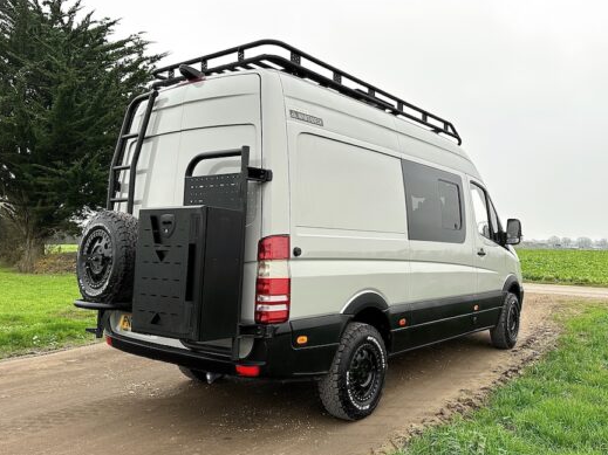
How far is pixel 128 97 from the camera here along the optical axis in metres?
18.8

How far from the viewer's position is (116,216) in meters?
3.85

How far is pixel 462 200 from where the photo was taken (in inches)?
234

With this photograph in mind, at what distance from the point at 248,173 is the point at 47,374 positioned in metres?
3.72

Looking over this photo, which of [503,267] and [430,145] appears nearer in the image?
[430,145]

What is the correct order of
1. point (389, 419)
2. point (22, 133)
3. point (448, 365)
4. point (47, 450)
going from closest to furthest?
point (47, 450)
point (389, 419)
point (448, 365)
point (22, 133)

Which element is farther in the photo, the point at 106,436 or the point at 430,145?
the point at 430,145

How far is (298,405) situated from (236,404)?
21.6 inches

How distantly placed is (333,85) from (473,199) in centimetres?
273

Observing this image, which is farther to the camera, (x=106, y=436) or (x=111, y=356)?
(x=111, y=356)

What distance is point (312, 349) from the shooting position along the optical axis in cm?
366

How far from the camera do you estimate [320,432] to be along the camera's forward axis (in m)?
3.88

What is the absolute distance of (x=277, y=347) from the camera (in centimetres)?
345

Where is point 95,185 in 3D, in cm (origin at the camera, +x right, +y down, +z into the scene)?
(-699, -142, 1712)

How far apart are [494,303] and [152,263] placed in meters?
4.72

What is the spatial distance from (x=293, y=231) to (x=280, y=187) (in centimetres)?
31

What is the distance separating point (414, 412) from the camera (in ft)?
14.2

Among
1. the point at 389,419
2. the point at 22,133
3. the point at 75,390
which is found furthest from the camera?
the point at 22,133

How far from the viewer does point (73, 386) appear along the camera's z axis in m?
5.08

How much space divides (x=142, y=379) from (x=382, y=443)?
2.78m

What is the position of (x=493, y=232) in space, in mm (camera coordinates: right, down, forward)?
(2483, 60, 6672)

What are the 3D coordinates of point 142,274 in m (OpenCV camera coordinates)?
(-1.11, 0.32, 3.51)

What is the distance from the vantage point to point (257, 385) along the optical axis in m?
5.10
